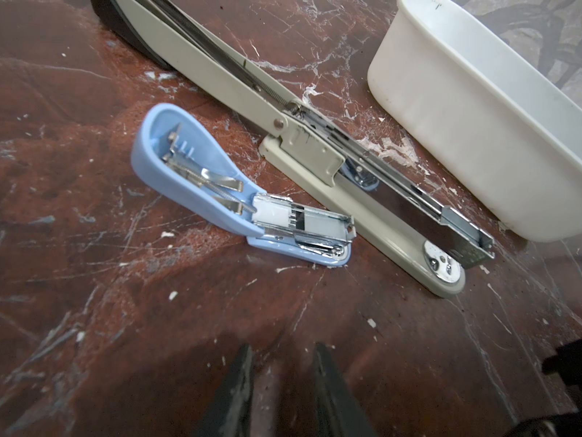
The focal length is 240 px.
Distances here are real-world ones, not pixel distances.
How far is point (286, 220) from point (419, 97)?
169 mm

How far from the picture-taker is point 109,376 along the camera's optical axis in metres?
0.081

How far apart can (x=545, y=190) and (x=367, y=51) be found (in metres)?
0.218

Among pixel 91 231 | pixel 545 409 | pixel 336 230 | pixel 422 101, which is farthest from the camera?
pixel 422 101

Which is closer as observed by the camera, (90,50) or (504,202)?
(90,50)

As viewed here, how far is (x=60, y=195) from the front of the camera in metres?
0.099

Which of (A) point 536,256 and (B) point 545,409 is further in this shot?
(A) point 536,256

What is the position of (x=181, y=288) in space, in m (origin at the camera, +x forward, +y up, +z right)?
(0.101, -0.028, -0.046)

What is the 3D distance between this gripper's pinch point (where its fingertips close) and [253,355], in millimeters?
14

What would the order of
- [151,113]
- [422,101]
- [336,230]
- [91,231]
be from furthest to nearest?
[422,101]
[336,230]
[91,231]
[151,113]

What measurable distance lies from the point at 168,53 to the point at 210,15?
0.296 ft

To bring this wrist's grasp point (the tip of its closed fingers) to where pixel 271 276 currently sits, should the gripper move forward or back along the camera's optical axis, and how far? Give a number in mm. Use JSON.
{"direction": "forward", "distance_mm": 26}

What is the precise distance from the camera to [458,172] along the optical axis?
221mm

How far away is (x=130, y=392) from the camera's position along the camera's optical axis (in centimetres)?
8.1

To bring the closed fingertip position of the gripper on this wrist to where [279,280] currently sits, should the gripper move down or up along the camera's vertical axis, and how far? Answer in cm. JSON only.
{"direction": "up", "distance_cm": 2.2}

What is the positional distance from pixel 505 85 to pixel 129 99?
37.3 centimetres

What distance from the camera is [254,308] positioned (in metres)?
0.110

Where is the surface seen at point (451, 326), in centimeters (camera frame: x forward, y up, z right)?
(14.9, -6.0, 9.6)

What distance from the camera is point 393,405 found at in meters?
0.114

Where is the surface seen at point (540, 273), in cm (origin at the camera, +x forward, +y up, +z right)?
(21.3, -4.3, 21.0)

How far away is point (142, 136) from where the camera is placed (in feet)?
0.236

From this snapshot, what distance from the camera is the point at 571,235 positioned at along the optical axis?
0.201 m

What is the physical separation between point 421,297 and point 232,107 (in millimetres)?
156

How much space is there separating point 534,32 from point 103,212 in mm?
758

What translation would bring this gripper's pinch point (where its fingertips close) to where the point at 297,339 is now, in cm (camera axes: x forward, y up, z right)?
(1.7, -0.1, 0.7)

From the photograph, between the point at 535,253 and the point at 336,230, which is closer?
the point at 336,230

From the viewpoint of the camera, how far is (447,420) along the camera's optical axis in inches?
4.78
